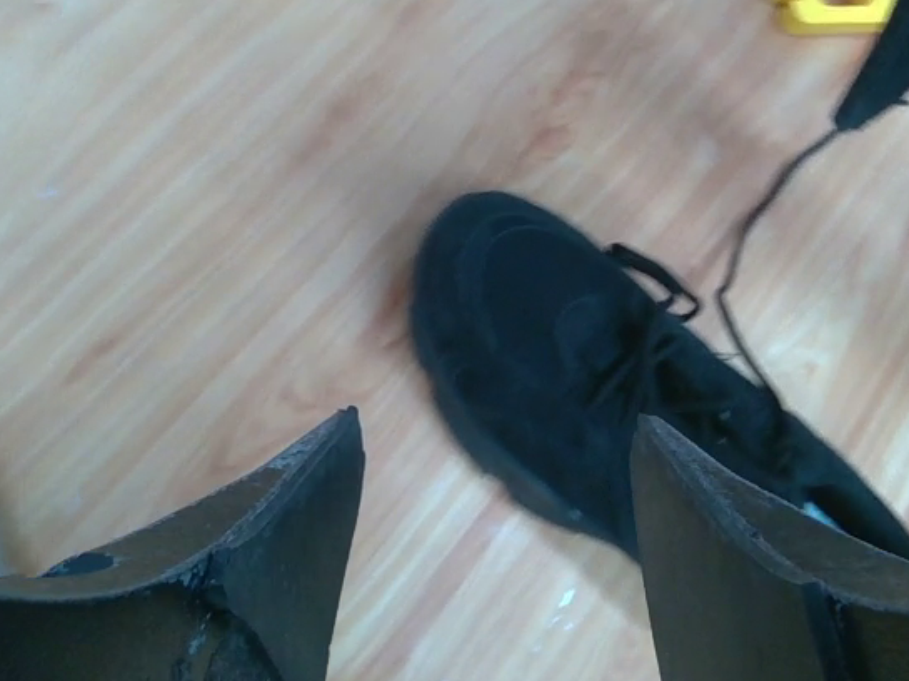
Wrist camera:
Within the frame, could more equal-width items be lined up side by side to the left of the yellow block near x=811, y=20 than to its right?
yes
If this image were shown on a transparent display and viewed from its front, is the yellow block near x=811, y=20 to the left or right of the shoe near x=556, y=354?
right
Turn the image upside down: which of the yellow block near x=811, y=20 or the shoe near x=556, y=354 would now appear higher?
the shoe
